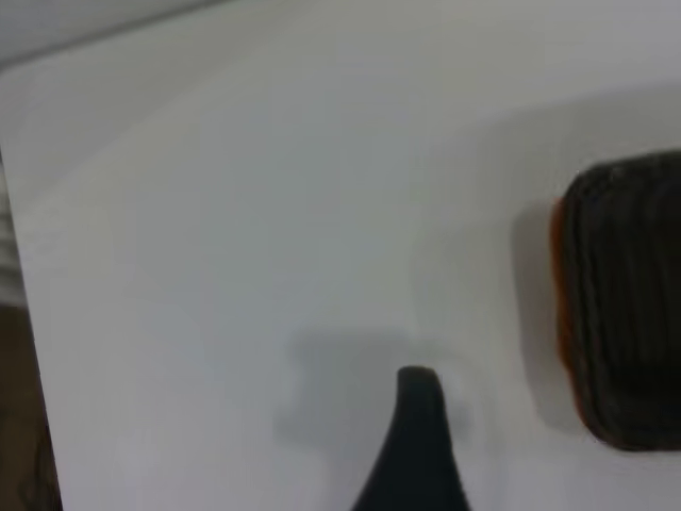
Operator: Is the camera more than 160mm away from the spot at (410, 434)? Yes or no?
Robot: No.
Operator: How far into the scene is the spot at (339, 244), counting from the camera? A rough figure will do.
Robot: 634mm.
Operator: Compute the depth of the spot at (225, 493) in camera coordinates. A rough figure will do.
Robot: 594mm.
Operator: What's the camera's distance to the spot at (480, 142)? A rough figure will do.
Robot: 635mm.
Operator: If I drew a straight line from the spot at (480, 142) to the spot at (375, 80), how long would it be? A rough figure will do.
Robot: 125mm.
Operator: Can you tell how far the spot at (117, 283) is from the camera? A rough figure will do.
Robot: 652mm.
